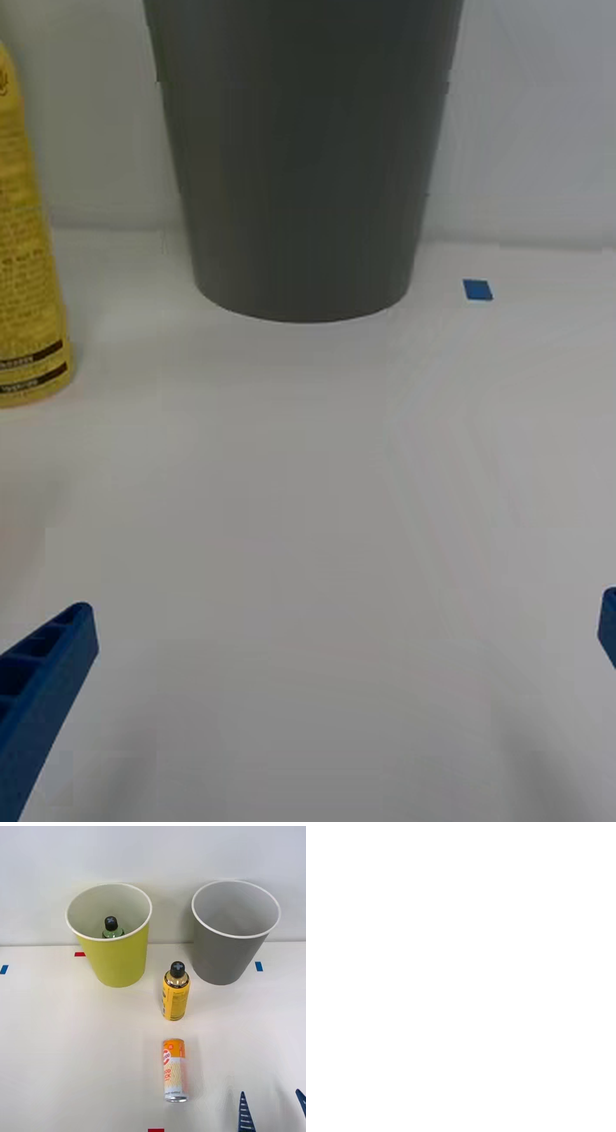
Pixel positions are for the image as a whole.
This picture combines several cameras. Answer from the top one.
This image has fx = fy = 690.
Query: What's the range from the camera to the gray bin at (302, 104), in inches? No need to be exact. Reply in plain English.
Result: Measured from the camera, the gray bin at (302, 104) is 14 inches away.
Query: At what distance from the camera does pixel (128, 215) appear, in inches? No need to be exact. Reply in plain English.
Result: The estimated depth of pixel (128, 215) from the camera is 24 inches.
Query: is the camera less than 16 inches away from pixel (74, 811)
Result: Yes.
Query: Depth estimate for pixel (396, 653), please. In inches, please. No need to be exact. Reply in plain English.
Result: From where the picture was taken, pixel (396, 653) is about 9 inches away.
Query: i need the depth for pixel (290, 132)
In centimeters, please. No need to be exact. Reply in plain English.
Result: Pixel (290, 132) sits 38 centimeters from the camera.
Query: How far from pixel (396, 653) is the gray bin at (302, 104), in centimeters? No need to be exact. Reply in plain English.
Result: In the real scene, the gray bin at (302, 104) and pixel (396, 653) are separated by 29 centimeters, point to point.
